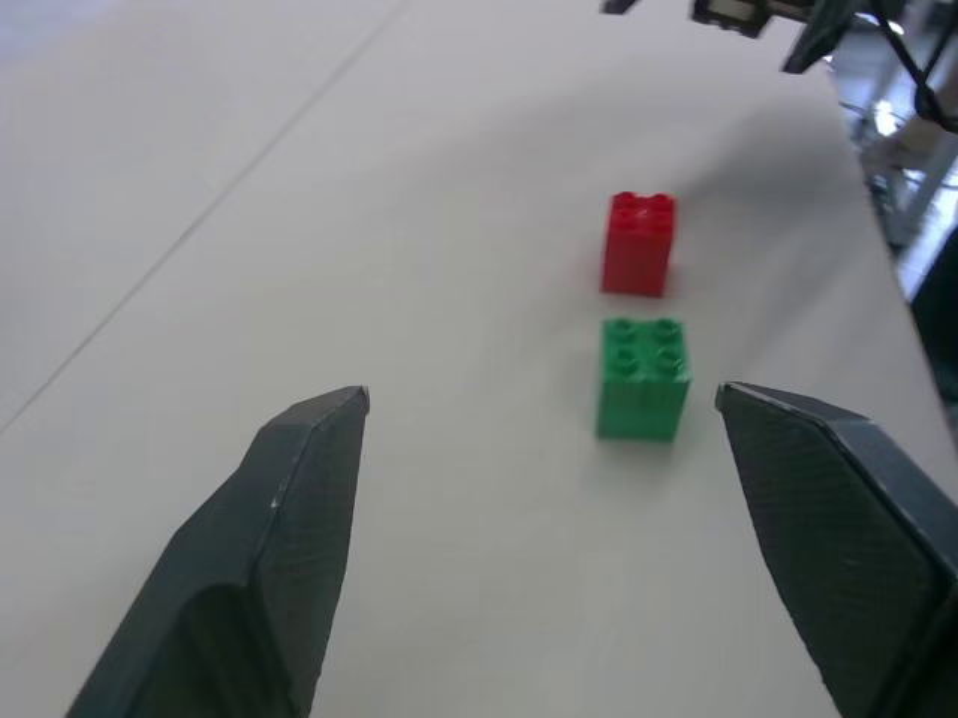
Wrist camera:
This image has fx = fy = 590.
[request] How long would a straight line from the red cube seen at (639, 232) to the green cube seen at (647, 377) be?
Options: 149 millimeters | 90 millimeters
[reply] 90 millimeters
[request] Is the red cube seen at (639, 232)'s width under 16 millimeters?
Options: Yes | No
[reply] No
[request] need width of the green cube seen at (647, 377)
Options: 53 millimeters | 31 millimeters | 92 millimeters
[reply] 31 millimeters
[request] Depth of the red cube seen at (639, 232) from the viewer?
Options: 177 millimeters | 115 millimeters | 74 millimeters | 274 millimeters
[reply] 274 millimeters
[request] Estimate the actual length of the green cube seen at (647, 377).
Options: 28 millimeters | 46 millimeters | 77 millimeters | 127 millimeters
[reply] 46 millimeters
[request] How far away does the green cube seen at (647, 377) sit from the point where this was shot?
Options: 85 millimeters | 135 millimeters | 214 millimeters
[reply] 214 millimeters
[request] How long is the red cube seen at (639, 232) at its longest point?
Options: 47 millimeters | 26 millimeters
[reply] 47 millimeters
